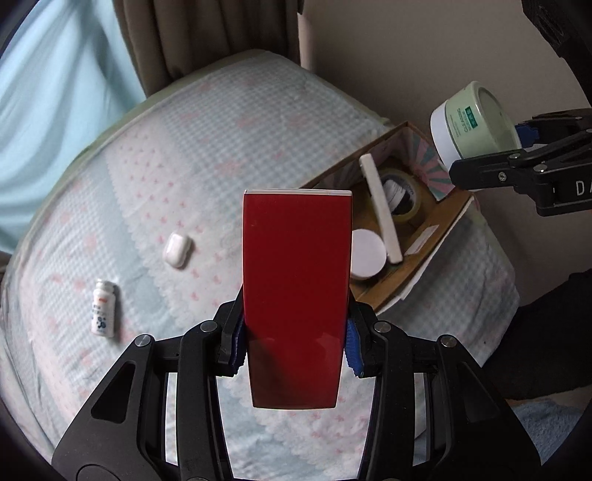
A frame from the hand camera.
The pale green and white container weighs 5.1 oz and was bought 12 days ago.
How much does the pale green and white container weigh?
The pale green and white container weighs 5.1 oz.
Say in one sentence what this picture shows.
A black gripper holds a red box above a patterned cloth, while another gripper holds a pale green and white container over an open box of items.
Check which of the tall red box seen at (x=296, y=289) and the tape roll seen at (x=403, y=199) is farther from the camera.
the tape roll
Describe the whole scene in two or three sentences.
Your gripper is holding a red box over a surface covered with a pale checked and floral cloth, where a small white case and a small white bottle lie on the left. On the right, an open cardboard box holds a white stick and some round items, and a second black gripper holds a pale green and white container above it. Light blue and brown fabric hangs at the top left.
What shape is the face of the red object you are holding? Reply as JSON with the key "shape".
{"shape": "rectangular"}
